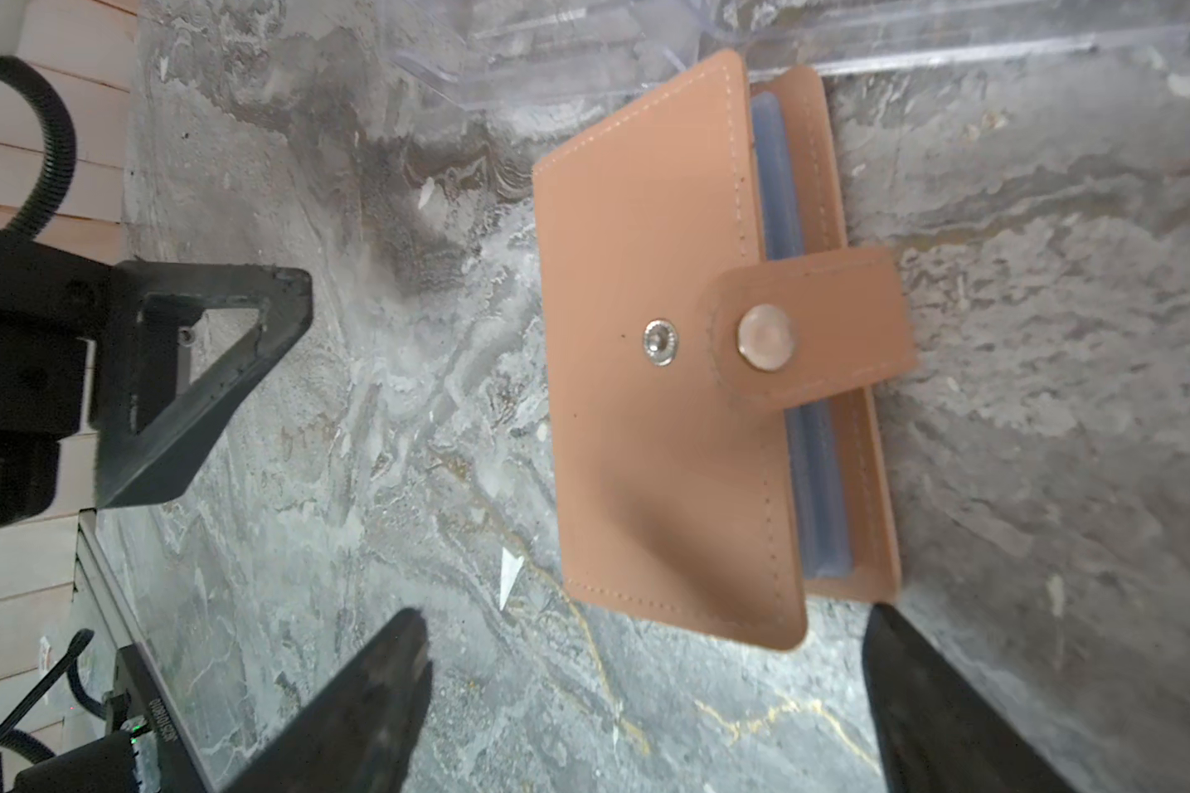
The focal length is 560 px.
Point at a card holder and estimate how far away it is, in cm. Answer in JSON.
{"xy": [672, 459], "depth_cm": 11.4}
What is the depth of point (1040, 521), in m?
0.099
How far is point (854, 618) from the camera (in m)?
0.117
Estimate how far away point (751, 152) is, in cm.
10.6
